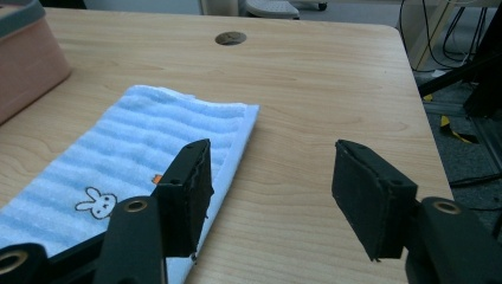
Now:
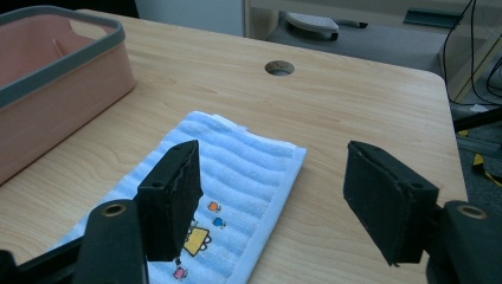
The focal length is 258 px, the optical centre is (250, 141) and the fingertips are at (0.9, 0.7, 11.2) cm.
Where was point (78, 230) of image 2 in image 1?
out of view
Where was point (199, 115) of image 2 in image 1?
[140, 88]
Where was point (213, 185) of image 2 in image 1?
[157, 156]
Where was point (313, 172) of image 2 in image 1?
[270, 131]
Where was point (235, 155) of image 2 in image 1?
[181, 124]
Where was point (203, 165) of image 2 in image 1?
[145, 137]
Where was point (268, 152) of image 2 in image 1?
[218, 115]
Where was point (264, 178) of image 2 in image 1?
[215, 142]
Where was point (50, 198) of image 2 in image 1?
out of view
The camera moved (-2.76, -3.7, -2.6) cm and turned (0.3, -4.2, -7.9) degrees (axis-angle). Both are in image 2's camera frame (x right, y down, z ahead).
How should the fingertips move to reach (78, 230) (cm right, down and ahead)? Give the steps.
Same point in image 1: out of view, so can't triangulate
Depth ≈ 21.1 cm
Right of the camera = (x − centre x) × depth / focal length = (78 − 250) × 21.1 / 258 = -14.1 cm
Down from the camera = (y − centre y) × depth / focal length = (230 − 141) × 21.1 / 258 = 7.3 cm
From the fingertips = (right, down, depth) − fingertips = (-14.1, 7.3, 21.1) − (0.9, 0.7, 11.2) = (-15.0, 6.6, 9.9) cm
Between the fingers? no
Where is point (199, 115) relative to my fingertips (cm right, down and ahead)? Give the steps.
Same point in image 1: (140, 88)
Lens distortion: small
Without the rotation = (140, 88) rotated by (-0.3, 4.2, 7.9) degrees = (170, 78)
Disparity in y = 78 − 115 = -37 px
Pixels from centre = 78 − 141 = -63 px
Depth = (focal length × move down − pixels from centre × move ahead) / disparity = (258 × (-3.7) − (-63) × (-2.6)) / (-37) = (-954.6 − 163.8) / (-37) = -1118.4 / (-37) = 30.2 cm
Right of the camera = (x − centre x) × depth / focal length = (199 − 250) × 30.2 / 258 = -6.0 cm
Down from the camera = (y − centre y) × depth / focal length = (115 − 141) × 30.2 / 258 = -3.0 cm
From the fingertips = (right, down, depth) − fingertips = (-6.0, -3.0, 30.2) − (0.9, 0.7, 11.2) = (-6.9, -3.7, 19.0) cm
Between the fingers? no
